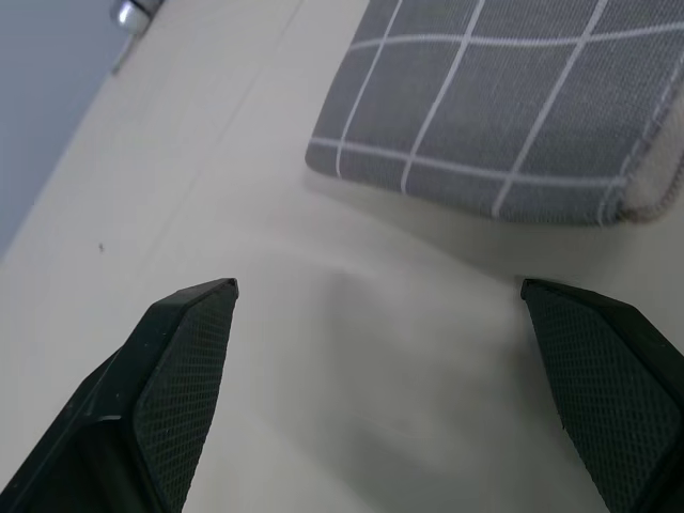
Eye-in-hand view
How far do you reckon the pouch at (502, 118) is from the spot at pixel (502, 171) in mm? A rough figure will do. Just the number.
13
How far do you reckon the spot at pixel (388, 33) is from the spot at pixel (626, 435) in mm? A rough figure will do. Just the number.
130
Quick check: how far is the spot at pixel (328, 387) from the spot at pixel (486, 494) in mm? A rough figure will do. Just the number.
53
